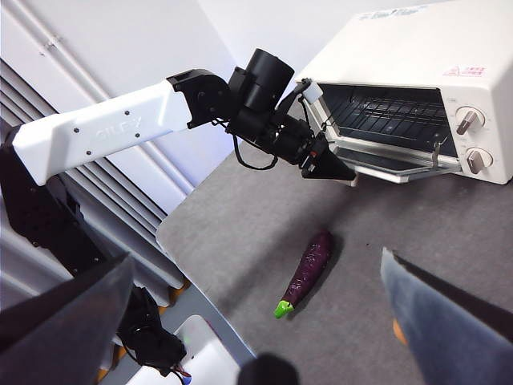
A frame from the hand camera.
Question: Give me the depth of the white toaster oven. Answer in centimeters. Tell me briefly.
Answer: Looks like 50.4 cm.

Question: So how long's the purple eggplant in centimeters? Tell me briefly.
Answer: I'd say 14.8 cm.

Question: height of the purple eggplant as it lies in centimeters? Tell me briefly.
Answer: I'd say 3.7 cm.

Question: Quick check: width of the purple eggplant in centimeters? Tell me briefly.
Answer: Approximately 3.5 cm.

